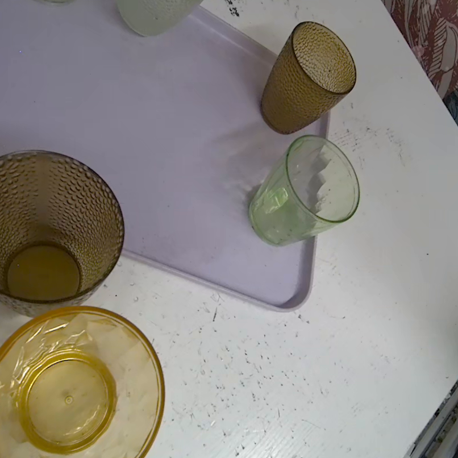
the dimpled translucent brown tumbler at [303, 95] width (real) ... 69 mm
